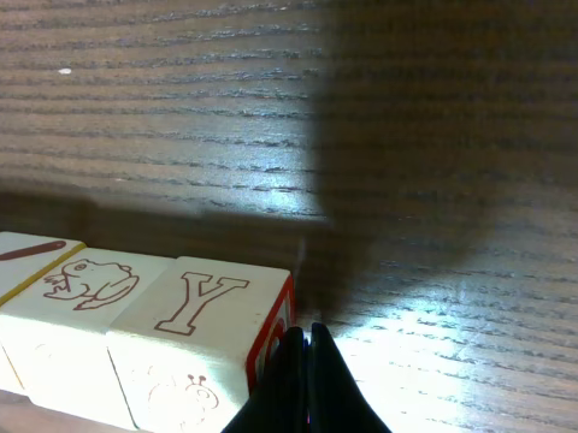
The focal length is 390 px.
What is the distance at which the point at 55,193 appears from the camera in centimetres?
10.4

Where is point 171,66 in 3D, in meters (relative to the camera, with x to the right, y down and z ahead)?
(-0.024, -0.030, 0.079)

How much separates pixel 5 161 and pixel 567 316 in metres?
0.139

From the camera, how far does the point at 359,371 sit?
0.102m

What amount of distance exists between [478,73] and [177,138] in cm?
6.1

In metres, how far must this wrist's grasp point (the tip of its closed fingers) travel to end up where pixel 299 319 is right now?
0.009

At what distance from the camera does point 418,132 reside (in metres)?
0.071

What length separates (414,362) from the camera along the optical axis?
0.312ft

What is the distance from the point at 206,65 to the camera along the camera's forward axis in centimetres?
7.7

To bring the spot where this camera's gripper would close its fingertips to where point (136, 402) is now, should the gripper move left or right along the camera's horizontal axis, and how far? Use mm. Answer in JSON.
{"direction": "left", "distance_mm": 37}

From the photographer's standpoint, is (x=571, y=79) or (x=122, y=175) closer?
(x=571, y=79)

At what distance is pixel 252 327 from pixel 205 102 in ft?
0.154

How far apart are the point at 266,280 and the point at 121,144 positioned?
0.046 meters

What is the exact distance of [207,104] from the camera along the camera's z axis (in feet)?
0.264

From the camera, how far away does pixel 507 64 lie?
0.062 metres

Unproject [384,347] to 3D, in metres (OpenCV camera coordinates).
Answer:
(0.024, 0.032, 0.096)

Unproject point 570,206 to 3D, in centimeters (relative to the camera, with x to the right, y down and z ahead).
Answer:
(5.1, -0.2, 6.9)

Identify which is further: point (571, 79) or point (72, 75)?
point (72, 75)

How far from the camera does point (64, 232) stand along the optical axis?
11.0 centimetres

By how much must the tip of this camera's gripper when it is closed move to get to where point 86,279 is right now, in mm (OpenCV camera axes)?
(-53, -19, 4)

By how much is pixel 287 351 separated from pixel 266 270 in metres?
0.023

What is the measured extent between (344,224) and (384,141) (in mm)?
20

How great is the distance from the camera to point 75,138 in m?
0.094

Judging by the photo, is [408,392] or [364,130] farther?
[408,392]
